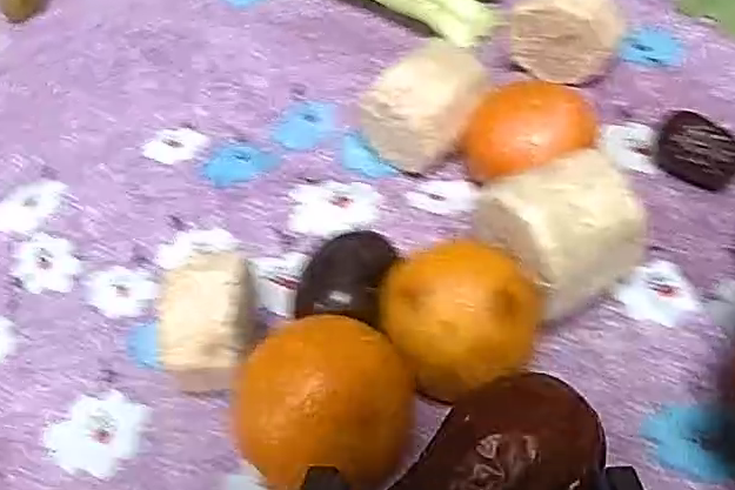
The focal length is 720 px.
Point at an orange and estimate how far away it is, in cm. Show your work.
Position in the image: (327, 394)
Edge pixels: (232, 404), (412, 404)
Apparent size = 412 - 232 = 180 px
True size: about 3.4 cm
Distance = focal length * true size / apparent size = 720 * 3.4 / 180 = 13.6 cm
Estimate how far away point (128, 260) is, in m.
0.184
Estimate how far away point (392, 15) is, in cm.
25.5
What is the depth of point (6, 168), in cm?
21.2
